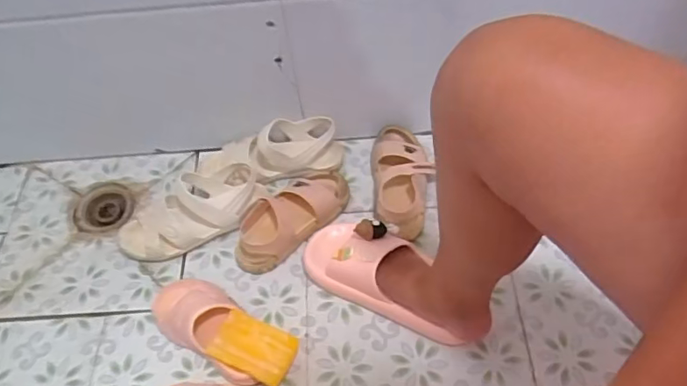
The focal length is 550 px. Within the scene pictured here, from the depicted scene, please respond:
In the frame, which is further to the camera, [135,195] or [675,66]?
[135,195]

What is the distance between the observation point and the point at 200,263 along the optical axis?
0.876m

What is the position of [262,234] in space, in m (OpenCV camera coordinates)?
(-0.131, 0.067, 0.891)

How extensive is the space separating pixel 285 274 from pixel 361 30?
38.1 centimetres

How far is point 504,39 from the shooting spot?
0.369 m

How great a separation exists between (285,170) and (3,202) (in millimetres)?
509

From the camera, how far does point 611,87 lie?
349 millimetres

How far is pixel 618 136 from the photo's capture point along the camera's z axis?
0.346m

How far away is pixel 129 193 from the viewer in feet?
3.253

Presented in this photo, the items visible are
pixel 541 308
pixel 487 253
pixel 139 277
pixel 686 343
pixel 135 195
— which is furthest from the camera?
pixel 135 195

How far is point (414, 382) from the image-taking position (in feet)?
2.409

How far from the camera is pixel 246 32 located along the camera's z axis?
821 mm

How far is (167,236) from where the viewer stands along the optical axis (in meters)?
0.867

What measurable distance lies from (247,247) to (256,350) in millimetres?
164

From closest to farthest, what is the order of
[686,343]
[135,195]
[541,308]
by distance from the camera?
1. [686,343]
2. [541,308]
3. [135,195]

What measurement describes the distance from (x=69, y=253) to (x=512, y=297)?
2.311 ft

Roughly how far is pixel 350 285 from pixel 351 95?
319 mm

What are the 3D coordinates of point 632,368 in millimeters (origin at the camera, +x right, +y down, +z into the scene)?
(171, 104, 326)

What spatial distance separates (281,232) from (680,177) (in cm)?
59.5

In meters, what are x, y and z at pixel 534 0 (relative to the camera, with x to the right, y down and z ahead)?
(0.263, -0.264, 0.757)

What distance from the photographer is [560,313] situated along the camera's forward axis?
780mm

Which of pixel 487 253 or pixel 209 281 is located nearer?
pixel 487 253

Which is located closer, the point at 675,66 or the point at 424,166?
the point at 675,66
